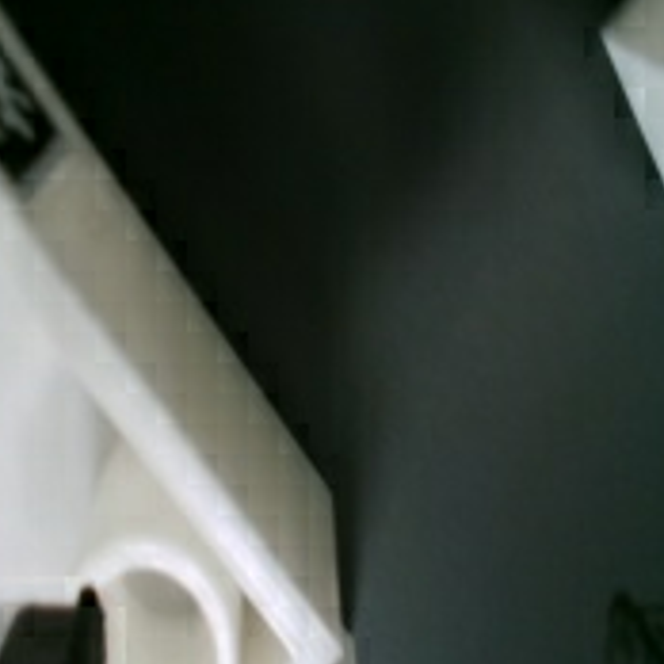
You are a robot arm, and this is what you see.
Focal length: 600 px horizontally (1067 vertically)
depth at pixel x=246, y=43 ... 11.8cm
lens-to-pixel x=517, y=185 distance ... 12.9cm
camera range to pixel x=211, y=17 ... 11.6cm
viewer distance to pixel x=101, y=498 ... 12.7cm
